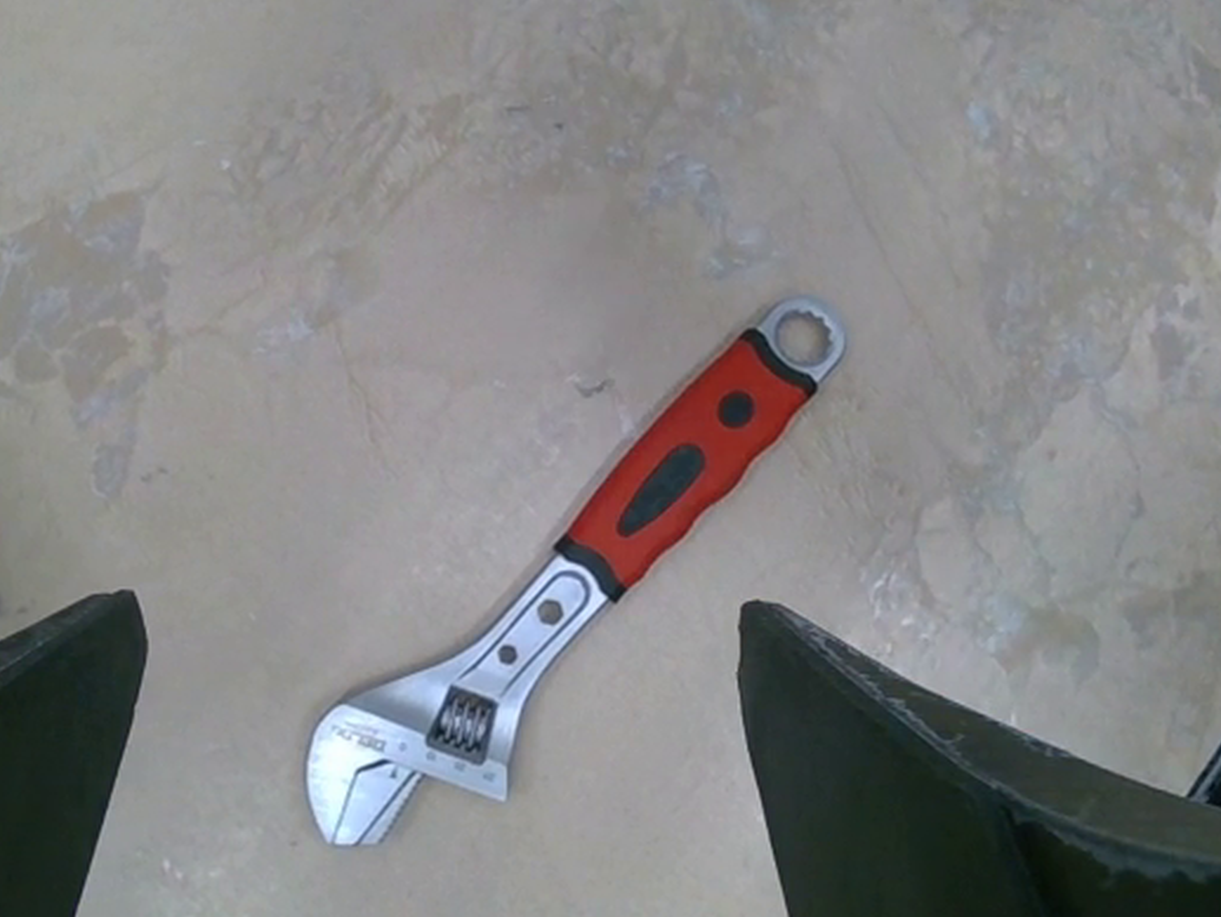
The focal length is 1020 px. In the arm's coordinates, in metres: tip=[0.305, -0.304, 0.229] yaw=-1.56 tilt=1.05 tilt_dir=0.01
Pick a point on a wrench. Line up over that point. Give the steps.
Wrench: at (583, 576)
Going straight down, the gripper lands at: (462, 645)
Offset right in the image ≈ 0.041 m
Offset up in the image ≈ 0.024 m
Image right, in the arm's axes = (cos(yaw), sin(yaw)) = (cos(-1.56), sin(-1.56)) = (0.011, -1.000)
Image up, in the arm's axes = (-sin(yaw), cos(yaw)) = (1.000, 0.011)
Move = offset right × image right + offset up × image up = 0.041 × (0.011, -1.000) + 0.024 × (1.000, 0.011) = (0.024, -0.041) m
New position = tip + move = (0.305, -0.304) + (0.024, -0.041) = (0.329, -0.345) m
Distance to move = √(0.024² + (-0.041)²) = 0.048 m
Lined up before the move (within 0.02 m)? 0.048 ≥ 0.02, so no
